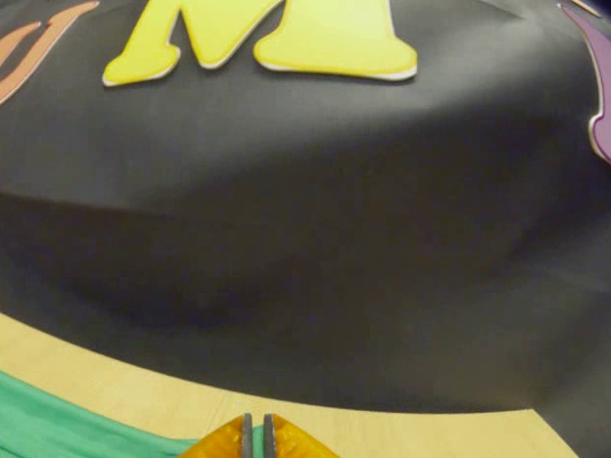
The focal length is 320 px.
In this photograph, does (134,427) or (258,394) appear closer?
(134,427)

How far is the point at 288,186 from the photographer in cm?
24.7

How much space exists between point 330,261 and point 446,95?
19.3 cm

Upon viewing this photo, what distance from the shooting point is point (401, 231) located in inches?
9.82

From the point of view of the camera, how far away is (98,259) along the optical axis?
0.27 metres

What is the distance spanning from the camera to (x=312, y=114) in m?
0.24

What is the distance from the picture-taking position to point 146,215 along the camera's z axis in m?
0.26

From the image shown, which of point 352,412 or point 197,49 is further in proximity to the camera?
point 352,412

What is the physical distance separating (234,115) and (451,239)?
0.21 meters

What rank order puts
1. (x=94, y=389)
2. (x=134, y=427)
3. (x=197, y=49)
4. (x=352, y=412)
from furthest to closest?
(x=352, y=412) → (x=197, y=49) → (x=94, y=389) → (x=134, y=427)

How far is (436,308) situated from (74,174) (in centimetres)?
38.6

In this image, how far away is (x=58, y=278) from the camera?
0.28 m

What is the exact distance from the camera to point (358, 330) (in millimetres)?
266

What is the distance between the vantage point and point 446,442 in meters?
0.23

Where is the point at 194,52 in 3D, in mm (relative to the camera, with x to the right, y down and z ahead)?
(-98, -205, 249)

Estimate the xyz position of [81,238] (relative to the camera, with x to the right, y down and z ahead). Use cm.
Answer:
(-23.1, 0.2, 26.8)

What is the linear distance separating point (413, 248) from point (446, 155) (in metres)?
0.09

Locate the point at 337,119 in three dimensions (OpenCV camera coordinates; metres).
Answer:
(0.027, -0.099, 0.235)

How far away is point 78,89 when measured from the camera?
26.1cm

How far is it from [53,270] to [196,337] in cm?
20.2

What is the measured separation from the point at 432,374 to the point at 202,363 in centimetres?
24.1

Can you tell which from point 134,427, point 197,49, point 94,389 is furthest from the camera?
point 197,49
